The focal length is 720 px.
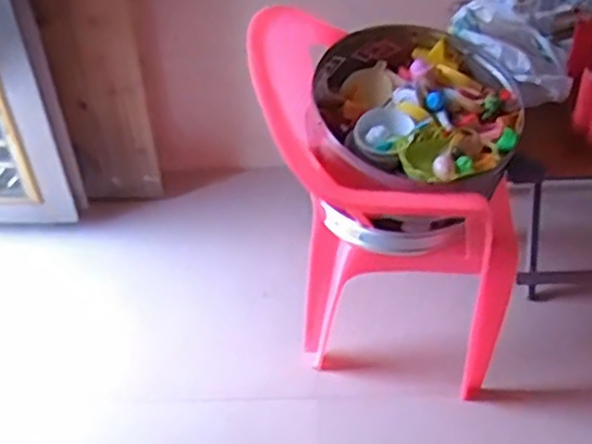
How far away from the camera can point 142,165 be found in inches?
78.99

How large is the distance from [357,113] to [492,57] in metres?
0.305

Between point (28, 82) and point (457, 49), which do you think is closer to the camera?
point (457, 49)

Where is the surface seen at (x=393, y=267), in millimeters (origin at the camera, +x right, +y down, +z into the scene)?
(192, 89, 1424)

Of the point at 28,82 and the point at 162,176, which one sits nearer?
the point at 28,82

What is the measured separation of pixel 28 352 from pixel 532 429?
56.20 inches

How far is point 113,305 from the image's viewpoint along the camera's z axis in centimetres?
204.5

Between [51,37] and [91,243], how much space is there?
1.960ft

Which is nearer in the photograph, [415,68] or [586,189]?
[415,68]

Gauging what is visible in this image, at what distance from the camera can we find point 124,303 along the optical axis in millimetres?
2043

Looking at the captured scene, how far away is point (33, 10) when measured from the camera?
1.623 m

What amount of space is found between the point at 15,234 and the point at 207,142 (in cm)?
59.5

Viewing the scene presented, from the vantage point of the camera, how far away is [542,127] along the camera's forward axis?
148.7 centimetres

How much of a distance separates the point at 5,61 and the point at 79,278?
2.269 ft

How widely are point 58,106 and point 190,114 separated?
341 mm

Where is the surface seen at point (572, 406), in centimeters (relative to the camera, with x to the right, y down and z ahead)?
(62.4, 41.6, 162.9)

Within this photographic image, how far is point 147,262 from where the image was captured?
6.657 feet

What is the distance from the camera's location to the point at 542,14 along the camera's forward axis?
64.29 inches

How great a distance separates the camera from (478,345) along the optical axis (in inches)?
60.92

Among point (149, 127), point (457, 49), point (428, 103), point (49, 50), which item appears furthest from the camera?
point (149, 127)

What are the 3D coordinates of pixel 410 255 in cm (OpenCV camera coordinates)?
(22.0, 6.4, 138.4)

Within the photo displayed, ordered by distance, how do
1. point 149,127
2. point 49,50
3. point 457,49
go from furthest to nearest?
point 149,127
point 49,50
point 457,49

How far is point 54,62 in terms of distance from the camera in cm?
172.3
